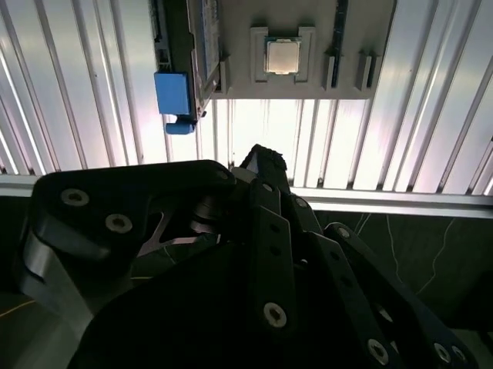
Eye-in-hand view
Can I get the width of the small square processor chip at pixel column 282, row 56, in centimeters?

3.3cm

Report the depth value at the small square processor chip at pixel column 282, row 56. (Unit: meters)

0.310m

